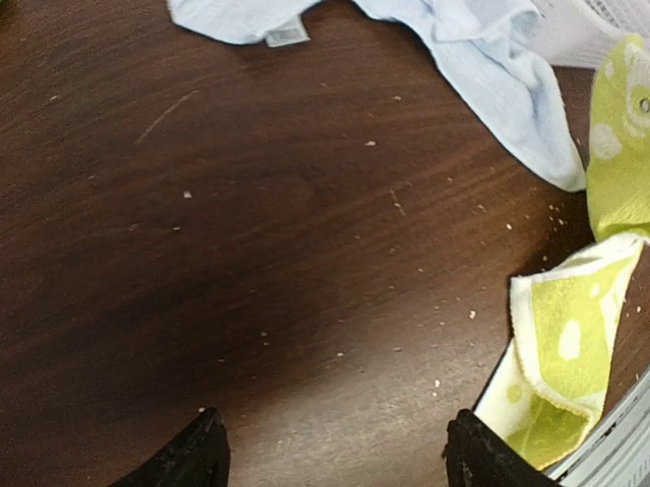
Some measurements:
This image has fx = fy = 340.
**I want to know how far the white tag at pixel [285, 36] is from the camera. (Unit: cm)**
22.2 cm

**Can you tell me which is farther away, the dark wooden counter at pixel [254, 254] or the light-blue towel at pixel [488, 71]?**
the light-blue towel

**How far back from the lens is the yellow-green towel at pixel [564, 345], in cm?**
20.5 cm

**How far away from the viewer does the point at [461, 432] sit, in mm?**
84 mm

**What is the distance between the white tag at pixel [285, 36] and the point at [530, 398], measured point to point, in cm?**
32.5 cm

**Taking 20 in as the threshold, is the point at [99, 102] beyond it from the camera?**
no

